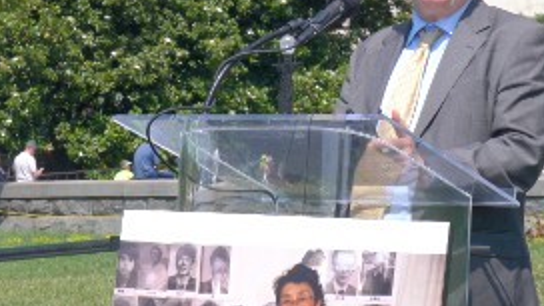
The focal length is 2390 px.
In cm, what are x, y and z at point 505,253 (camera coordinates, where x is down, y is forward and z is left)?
(29, 687, -67)

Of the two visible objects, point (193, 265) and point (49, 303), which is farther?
point (49, 303)

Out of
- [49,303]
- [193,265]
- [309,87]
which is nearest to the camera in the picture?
[193,265]

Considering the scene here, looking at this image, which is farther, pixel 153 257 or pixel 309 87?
pixel 309 87

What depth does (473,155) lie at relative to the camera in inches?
268

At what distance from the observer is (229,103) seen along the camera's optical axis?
141 ft

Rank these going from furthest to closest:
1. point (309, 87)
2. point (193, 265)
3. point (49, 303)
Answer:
point (309, 87) > point (49, 303) > point (193, 265)

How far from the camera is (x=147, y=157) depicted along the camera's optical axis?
33.3m

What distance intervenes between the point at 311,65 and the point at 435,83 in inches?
1441

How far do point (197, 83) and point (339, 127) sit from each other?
37820 mm

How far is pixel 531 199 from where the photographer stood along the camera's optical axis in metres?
29.9

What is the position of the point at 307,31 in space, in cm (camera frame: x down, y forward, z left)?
(-41, 799, -12)

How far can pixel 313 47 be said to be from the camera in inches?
1720

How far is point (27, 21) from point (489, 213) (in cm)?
3718

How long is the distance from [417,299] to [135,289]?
0.88m

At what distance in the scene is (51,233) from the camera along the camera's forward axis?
32.5 m

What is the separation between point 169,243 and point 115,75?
3696 cm

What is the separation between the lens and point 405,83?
23.7 feet

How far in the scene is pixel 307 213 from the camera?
22.1ft

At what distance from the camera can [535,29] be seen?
23.2ft

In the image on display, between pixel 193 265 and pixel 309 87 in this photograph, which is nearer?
pixel 193 265

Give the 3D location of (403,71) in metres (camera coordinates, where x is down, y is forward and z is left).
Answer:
(-0.25, 7.24, -0.40)

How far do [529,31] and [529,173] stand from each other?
0.46m
